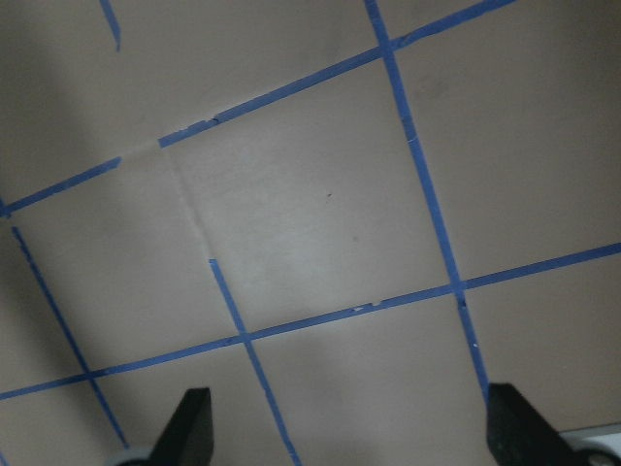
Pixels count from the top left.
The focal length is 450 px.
pixel (158, 378) depth (from camera)	0.579 m
dist pixel (452, 308) to pixel (444, 137)	0.174 m
dist pixel (262, 290) to pixel (158, 378)	0.200 m
real distance pixel (468, 99) to pixel (183, 90)	0.275 m
pixel (444, 137) z-depth	0.415 m
depth order pixel (30, 391) vs pixel (468, 99) - farther	pixel (30, 391)
pixel (452, 308) depth estimate	0.465 m
viewer distance to pixel (262, 290)	0.507 m
